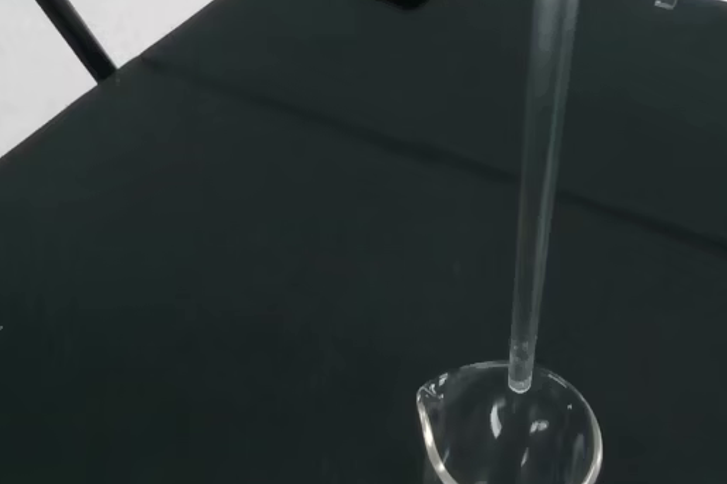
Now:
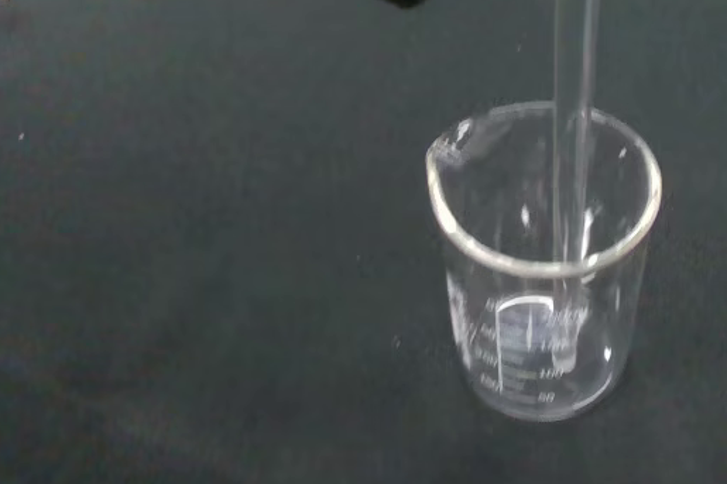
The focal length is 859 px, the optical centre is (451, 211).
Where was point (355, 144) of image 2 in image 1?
[315, 351]
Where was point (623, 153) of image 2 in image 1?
[569, 407]
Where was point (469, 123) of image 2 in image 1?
[447, 375]
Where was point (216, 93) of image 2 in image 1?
[187, 294]
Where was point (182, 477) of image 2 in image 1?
out of view
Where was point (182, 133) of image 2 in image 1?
[156, 332]
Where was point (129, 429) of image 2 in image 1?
out of view
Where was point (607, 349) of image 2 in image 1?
out of view
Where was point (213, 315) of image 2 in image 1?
out of view
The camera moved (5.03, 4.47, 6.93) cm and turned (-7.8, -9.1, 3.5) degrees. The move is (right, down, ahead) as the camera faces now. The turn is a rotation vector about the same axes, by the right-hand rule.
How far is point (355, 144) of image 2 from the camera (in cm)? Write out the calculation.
Match in image 1: (315, 351)
Lens distortion: small
Corrected for the turn = (315, 351) rotated by (7.8, 9.1, -3.5) degrees = (459, 235)
Shift in x = 459 - 355 = 104 px
Pixels from centre = 459 - 451 = 8 px
Depth = (focal length * move right - pixels from centre * move ahead) / shift = (859 * 5.03 - 8 * 6.93) / 104 = (4320.77 - 55.44) / 104 = 4265.33 / 104 = 41.0 cm
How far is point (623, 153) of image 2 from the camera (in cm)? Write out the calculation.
Match in image 1: (569, 407)
Lens distortion: small
Corrected for the turn = (569, 407) rotated by (7.8, 9.1, -3.5) degrees = (717, 280)
Shift in y = 280 - 153 = 127 px
Pixels from centre = 280 - 211 = 69 px
Depth = (focal length * move down - pixels from centre * move ahead) / shift = (859 * 4.47 - 69 * 6.93) / 127 = (3839.73 - 478.17) / 127 = 3361.56 / 127 = 26.5 cm
